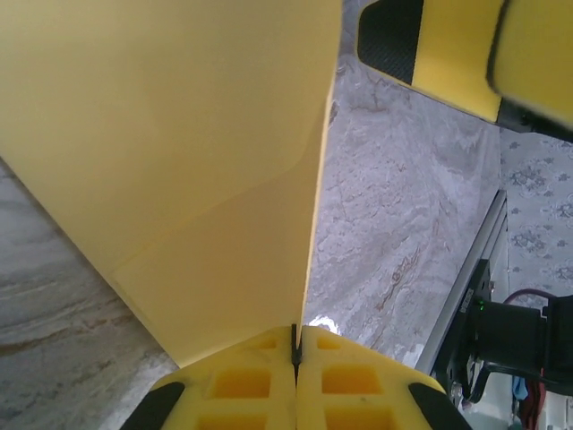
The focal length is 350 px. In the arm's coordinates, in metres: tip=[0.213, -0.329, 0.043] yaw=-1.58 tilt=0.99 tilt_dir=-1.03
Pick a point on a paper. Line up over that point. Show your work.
Paper: at (179, 161)
Going straight down, the gripper lands at: (221, 326)
Gap right in the picture: about -0.014 m
Gap up in the picture: about 0.051 m
Picture right, in the arm's axes = (cos(yaw), sin(yaw)) = (cos(-1.58), sin(-1.58)) = (-0.009, -1.000)
Picture up, in the arm's axes = (-sin(yaw), cos(yaw)) = (1.000, -0.009)
Move = gap right * picture right + gap up * picture up = -0.014 * (-0.009, -1.000) + 0.051 * (1.000, -0.009) = (0.051, 0.014) m
Target = tip + move = (0.213, -0.329) + (0.051, 0.014) = (0.264, -0.315) m
Length of the move = sqrt(0.051^2 + 0.014^2) = 0.053 m
Already lined up (within 0.02 m)? 0.053 >= 0.02, so no
